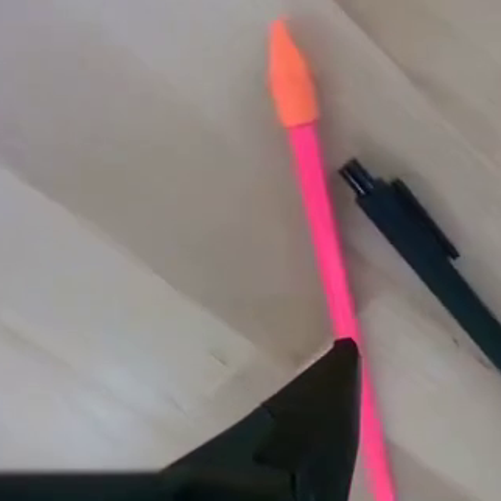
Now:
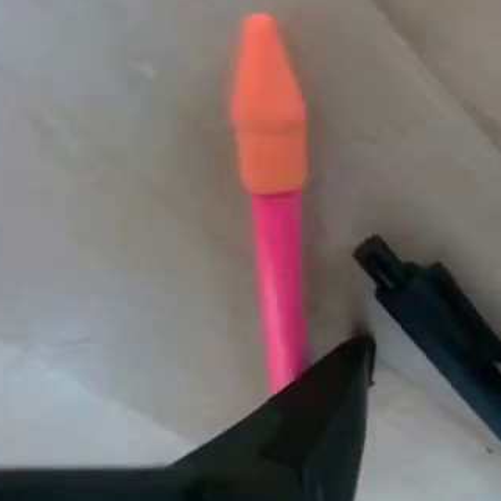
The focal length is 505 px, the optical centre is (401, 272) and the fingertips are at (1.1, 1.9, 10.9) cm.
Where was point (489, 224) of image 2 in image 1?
[430, 149]
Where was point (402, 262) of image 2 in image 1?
[371, 176]
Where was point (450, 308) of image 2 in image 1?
[409, 213]
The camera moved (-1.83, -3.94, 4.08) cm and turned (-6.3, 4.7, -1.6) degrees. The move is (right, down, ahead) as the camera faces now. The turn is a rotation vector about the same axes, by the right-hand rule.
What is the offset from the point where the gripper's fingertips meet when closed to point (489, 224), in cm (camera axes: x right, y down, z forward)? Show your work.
Match in image 1: (430, 149)
Lens distortion: small
With the camera's turn undone = (430, 149) rotated by (6.3, -4.7, 1.6) degrees = (393, 89)
Disparity in y = 89 − 224 = -135 px
Pixels from centre = 89 − 272 = -183 px
Depth = (focal length × move down − pixels from centre × move ahead) / disparity = (505 × (-3.94) − (-183) × 4.08) / (-135) = (-1989.7 − (-746.64)) / (-135) = -1243.06 / (-135) = 9.2 cm
Right of the camera = (x − centre x) × depth / focal length = (489 − 401) × 9.2 / 505 = 1.6 cm
Down from the camera = (y − centre y) × depth / focal length = (224 − 272) × 9.2 / 505 = -0.9 cm
From the fingertips = (right, down, depth) − fingertips = (1.6, -0.9, 9.2) − (1.1, 1.9, 10.9) = (0.5, -2.8, -1.7) cm
Between the fingers? no
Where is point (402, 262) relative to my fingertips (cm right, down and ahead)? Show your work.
Match in image 1: (371, 176)
Lens distortion: small
With the camera's turn undone = (371, 176) rotated by (6.3, -4.7, 1.6) degrees = (331, 114)
Disparity in y = 114 − 262 = -148 px
Pixels from centre = 114 − 272 = -158 px
Depth = (focal length × move down − pixels from centre × move ahead) / disparity = (505 × (-3.94) − (-158) × 4.08) / (-148) = (-1989.7 − (-644.64)) / (-148) = -1345.06 / (-148) = 9.1 cm
Right of the camera = (x − centre x) × depth / focal length = (402 − 401) × 9.1 / 505 = 0.0 cm
Down from the camera = (y − centre y) × depth / focal length = (262 − 272) × 9.1 / 505 = -0.2 cm
From the fingertips = (right, down, depth) − fingertips = (0.0, -0.2, 9.1) − (1.1, 1.9, 10.9) = (-1.1, -2.1, -1.8) cm
Between the fingers? no
